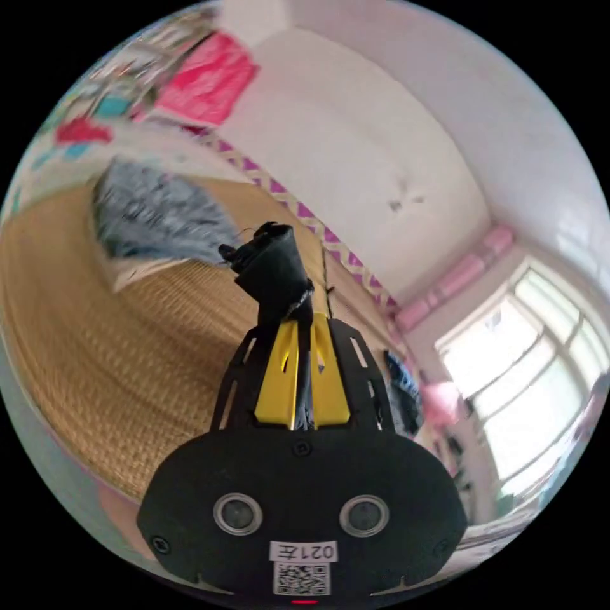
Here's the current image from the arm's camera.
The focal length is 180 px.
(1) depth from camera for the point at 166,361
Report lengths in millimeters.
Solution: Looks like 253 mm.
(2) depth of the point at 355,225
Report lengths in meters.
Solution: 2.126 m from the camera.
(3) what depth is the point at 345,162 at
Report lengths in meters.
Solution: It's roughly 1.681 m from the lens.
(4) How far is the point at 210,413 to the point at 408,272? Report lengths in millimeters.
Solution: I get 2821 mm.
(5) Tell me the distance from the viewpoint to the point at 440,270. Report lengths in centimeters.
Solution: 228.4 cm from the camera.
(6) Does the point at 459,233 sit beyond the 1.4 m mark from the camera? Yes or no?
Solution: Yes.
